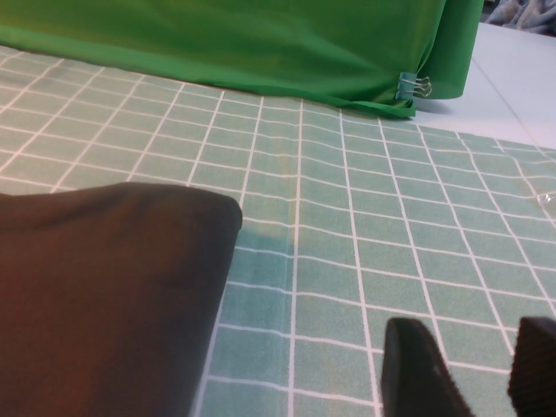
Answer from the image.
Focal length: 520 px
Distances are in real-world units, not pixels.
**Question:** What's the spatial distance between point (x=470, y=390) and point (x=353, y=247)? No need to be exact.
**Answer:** roughly 13cm

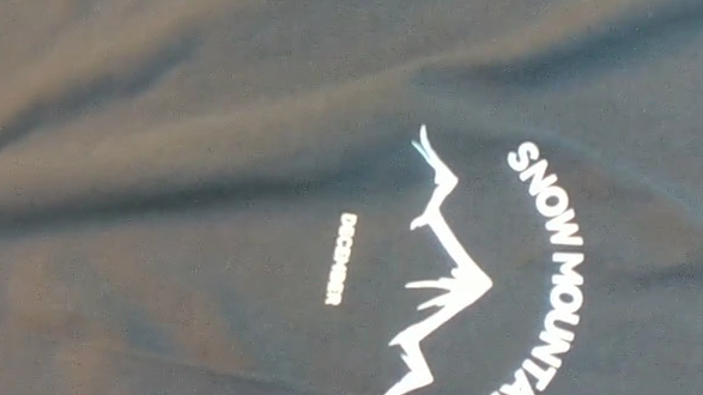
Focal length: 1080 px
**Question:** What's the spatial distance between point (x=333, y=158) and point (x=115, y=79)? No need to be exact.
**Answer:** roughly 7cm

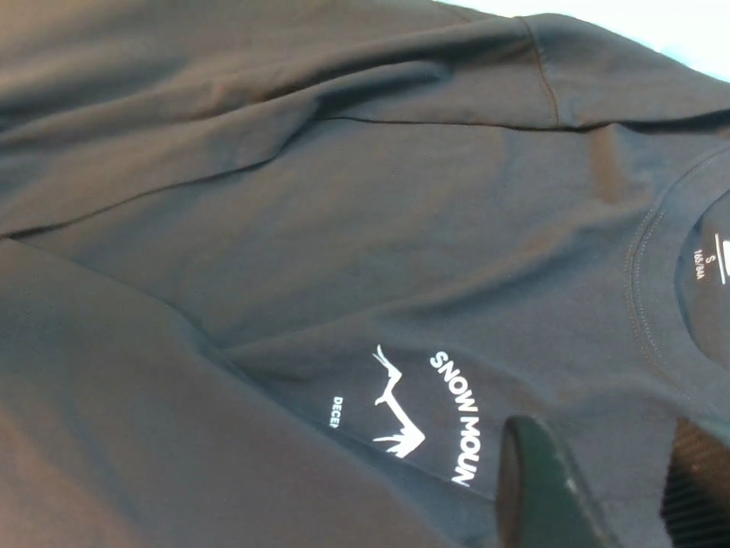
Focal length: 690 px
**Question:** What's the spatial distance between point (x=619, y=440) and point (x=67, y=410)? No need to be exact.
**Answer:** roughly 27cm

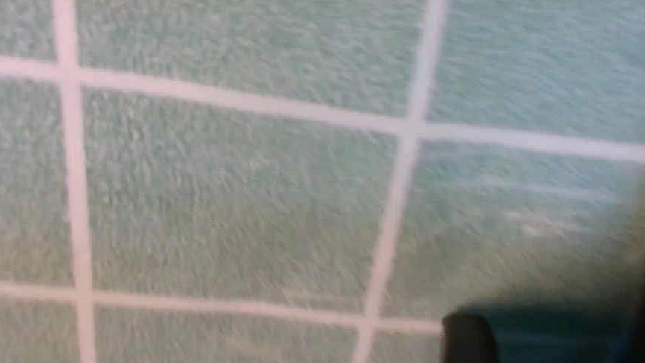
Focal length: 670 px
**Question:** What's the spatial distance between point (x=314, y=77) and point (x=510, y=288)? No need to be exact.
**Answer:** roughly 5cm

